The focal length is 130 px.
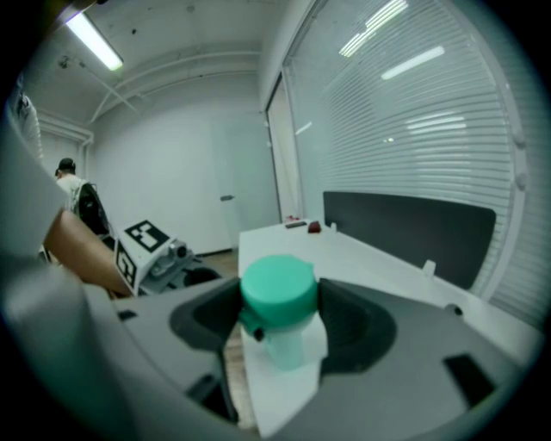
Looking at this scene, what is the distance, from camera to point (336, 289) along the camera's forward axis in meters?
0.07

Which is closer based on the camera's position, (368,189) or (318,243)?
(368,189)

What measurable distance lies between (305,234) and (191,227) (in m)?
2.09

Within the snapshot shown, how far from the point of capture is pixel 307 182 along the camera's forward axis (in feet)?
3.48

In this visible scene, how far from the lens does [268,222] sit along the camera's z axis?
222.3 centimetres

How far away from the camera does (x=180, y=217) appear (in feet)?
6.46

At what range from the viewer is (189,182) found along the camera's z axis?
6.319 ft

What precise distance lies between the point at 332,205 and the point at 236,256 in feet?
6.22

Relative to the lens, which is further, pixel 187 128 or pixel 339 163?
pixel 187 128

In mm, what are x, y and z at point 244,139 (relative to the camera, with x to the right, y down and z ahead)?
(-519, -1247, 1882)

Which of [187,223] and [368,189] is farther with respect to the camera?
[187,223]

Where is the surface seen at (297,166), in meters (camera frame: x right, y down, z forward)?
(0.187, -0.458, 1.142)

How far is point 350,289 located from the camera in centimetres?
6.4

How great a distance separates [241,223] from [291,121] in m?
1.63

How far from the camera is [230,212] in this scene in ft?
6.71

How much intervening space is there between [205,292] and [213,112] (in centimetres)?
281.8

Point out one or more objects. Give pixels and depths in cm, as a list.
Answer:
- green lid [278,289]: 8.1 cm

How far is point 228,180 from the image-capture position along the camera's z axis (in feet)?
6.41
